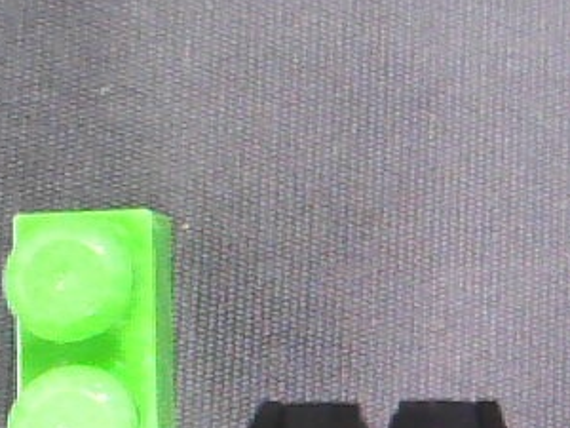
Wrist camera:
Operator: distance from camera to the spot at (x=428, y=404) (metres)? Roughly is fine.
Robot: 0.10 metres.
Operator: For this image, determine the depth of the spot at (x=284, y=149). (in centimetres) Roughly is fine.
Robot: 25 centimetres.
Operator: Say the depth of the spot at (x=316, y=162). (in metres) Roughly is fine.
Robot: 0.25 metres.
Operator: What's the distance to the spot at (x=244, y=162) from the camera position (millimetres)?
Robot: 250 millimetres.
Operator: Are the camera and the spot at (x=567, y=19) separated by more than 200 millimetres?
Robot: Yes.
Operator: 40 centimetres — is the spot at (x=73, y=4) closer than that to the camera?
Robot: Yes.
